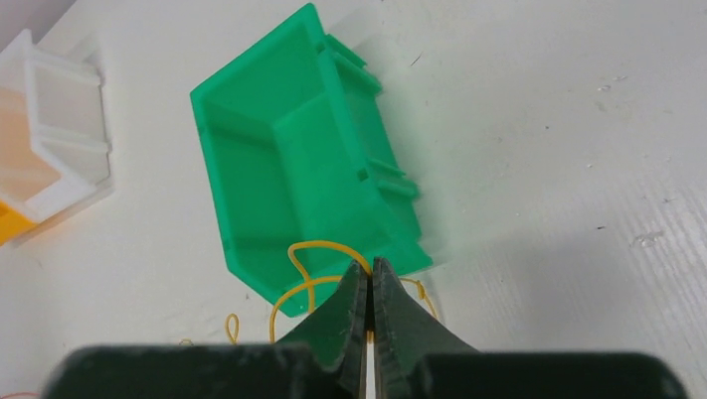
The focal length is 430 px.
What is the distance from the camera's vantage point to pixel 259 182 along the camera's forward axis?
1.112 feet

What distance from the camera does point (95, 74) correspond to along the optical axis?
548 mm

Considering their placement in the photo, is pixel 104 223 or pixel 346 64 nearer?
pixel 346 64

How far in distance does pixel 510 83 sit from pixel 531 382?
0.948ft

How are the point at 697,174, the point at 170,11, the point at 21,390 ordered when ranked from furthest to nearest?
the point at 21,390 > the point at 170,11 > the point at 697,174

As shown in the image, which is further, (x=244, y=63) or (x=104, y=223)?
(x=104, y=223)

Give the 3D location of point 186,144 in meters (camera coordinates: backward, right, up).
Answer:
(-0.451, -0.174, 0.058)

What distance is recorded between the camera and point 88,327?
1.628ft

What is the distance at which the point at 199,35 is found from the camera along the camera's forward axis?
45.9 centimetres

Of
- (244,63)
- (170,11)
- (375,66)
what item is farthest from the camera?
(170,11)

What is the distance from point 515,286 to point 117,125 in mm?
479

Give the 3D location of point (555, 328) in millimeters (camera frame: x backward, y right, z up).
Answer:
(-256, 125, -80)

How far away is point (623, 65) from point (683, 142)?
58 mm

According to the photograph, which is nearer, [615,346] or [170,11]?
[615,346]

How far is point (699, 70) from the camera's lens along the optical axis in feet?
0.766

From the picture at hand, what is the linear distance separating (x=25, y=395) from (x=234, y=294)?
37.0 cm

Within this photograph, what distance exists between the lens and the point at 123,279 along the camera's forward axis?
1.562ft

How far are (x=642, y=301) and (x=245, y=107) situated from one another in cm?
30.9

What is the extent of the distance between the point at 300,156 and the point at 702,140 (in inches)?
10.93

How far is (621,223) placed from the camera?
9.62 inches

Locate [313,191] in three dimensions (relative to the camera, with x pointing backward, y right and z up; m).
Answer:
(-0.356, -0.033, 0.008)

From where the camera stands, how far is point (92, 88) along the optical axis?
53.5 centimetres

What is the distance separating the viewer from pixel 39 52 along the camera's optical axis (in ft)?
1.584
